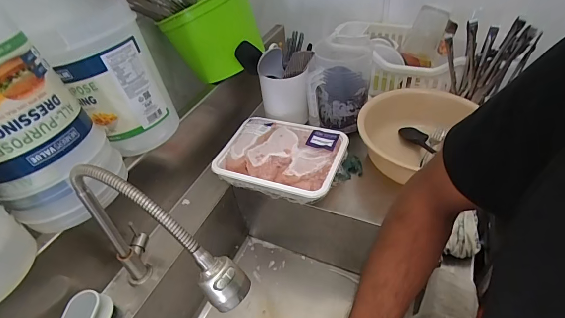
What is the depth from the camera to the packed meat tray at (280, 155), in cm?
73.5
